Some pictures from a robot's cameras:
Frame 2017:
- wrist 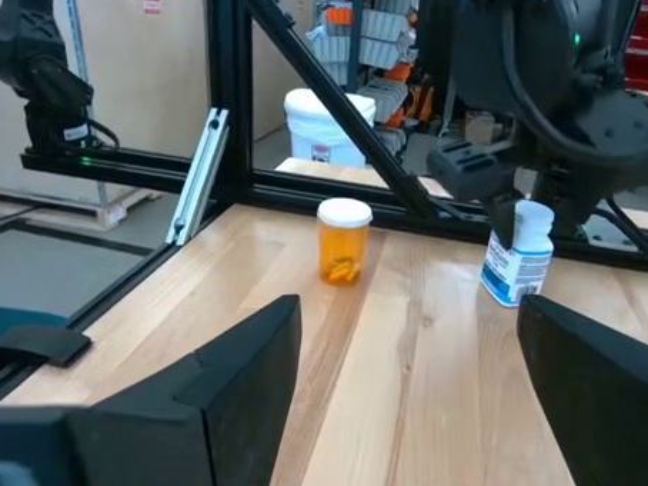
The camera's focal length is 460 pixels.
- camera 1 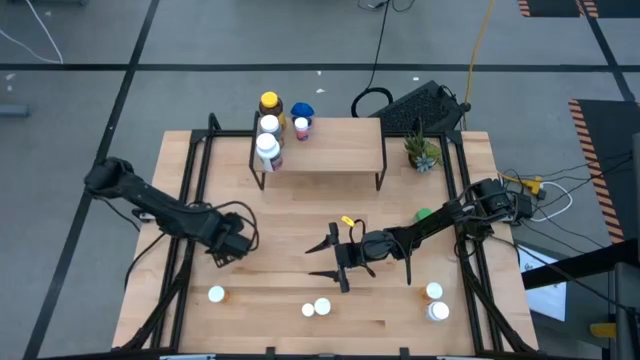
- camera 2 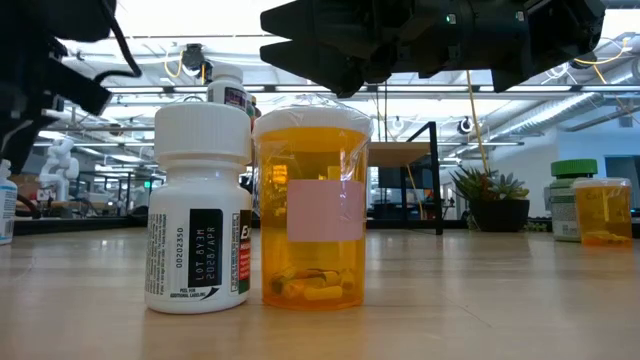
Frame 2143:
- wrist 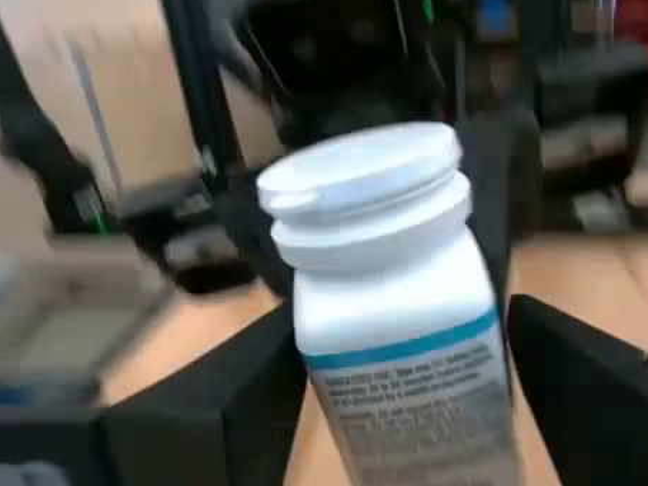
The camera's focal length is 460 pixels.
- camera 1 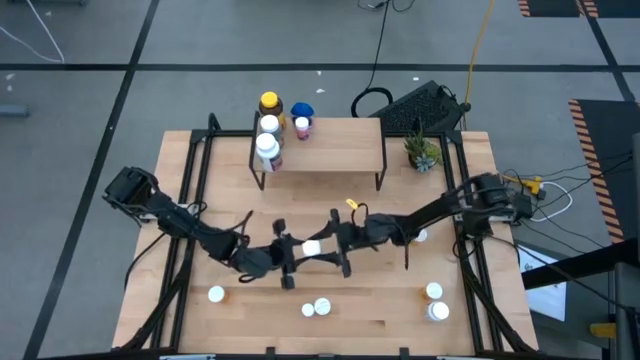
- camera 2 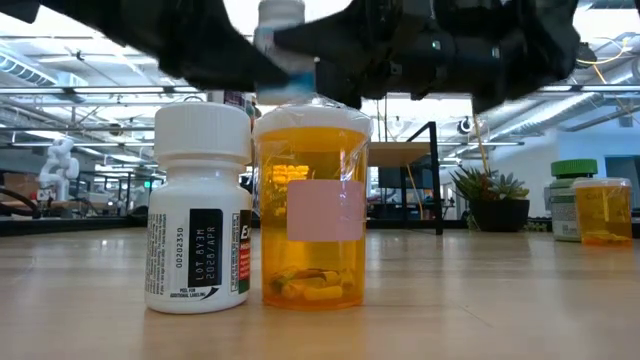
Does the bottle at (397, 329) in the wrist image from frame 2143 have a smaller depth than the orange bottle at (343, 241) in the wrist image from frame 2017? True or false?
True.

